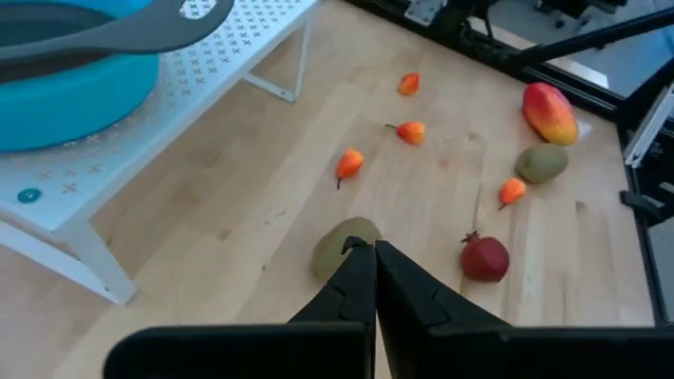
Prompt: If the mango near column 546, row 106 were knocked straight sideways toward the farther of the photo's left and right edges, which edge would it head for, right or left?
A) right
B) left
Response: B

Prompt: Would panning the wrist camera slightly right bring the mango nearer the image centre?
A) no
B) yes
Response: B

